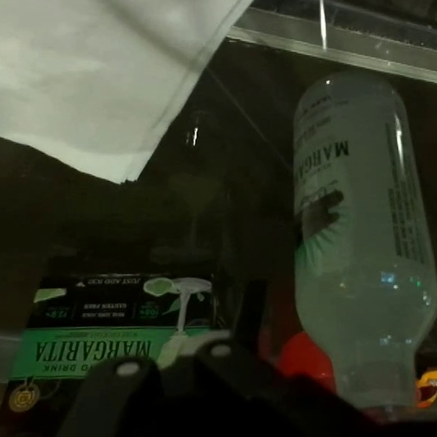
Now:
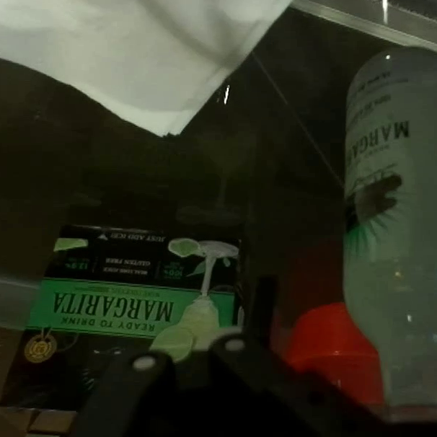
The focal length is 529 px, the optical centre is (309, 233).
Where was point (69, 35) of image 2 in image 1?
[19, 101]
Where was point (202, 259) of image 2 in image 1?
[176, 297]
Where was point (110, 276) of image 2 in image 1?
[89, 321]
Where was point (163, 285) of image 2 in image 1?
[140, 325]
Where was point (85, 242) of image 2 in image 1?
[63, 291]
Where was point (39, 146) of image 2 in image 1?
[11, 204]
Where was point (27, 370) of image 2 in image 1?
[13, 419]
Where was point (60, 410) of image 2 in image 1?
out of view
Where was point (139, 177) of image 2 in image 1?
[109, 224]
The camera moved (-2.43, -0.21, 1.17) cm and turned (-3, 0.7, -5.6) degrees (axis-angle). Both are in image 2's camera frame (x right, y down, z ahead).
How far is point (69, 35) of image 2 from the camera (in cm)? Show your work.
Match in image 1: (19, 101)
Lens distortion: small
Without the rotation = (19, 101) rotated by (3, -0.7, 5.6) degrees = (22, 41)
Disparity in x = 22 - 69 = -47 px
Pixels from centre = 22 - 309 = -287 px
Depth = (focal length * move right - pixels from centre * move ahead) / disparity = (529 * (-2.43) - (-287) * 1.17) / (-47) = (-1285.47 - (-335.79)) / (-47) = -949.68 / (-47) = 20.2 cm
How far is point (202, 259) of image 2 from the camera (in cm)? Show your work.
Match in image 1: (176, 297)
Lens distortion: small
Without the rotation = (176, 297) rotated by (3, -0.7, 5.6) degrees = (165, 256)
Disparity in x = 165 - 202 = -37 px
Pixels from centre = 165 - 309 = -144 px
Depth = (focal length * move right - pixels from centre * move ahead) / disparity = (529 * (-2.43) - (-144) * 1.17) / (-37) = (-1285.47 - (-168.48)) / (-37) = -1116.99 / (-37) = 30.2 cm
